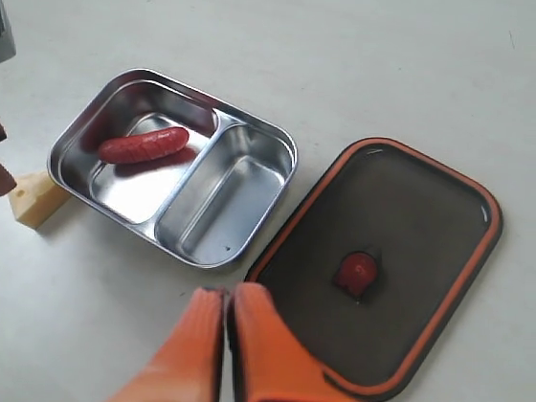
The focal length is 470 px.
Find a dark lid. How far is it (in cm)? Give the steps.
Pixel: (368, 271)
Edges: (296, 211), (450, 312)
Apparent size = √((450 - 296)² + (312 - 211)²) = 184 px
Physical size ≈ 15.2 cm
Depth = focal length × physical size / apparent size = 470 × 15.2 / 184 = 38.8 cm
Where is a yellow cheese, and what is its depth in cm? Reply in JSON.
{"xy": [35, 197], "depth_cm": 47.1}
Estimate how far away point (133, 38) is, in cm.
59.4
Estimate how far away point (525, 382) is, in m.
0.36
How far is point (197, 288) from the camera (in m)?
0.44
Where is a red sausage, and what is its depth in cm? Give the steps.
Pixel: (154, 145)
Edges: (99, 155), (189, 138)
Apparent size = √((189 - 99)² + (155 - 138)²) = 92 px
Physical size ≈ 9.7 cm
Depth = focal length × physical size / apparent size = 470 × 9.7 / 92 = 49.6 cm
